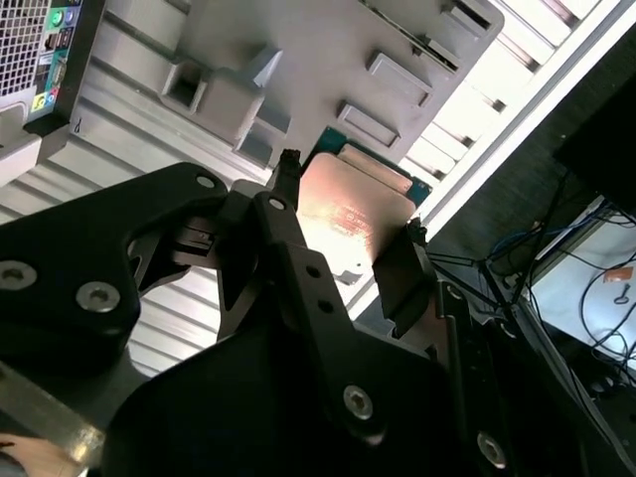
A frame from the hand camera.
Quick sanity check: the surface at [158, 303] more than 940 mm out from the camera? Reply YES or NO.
NO

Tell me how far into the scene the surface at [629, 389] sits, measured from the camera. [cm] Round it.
Approximately 170 cm

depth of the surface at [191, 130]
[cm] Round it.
Approximately 37 cm

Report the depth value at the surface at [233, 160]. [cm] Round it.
Approximately 38 cm

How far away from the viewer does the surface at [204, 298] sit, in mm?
Approximately 479 mm

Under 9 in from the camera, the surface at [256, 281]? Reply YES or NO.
YES

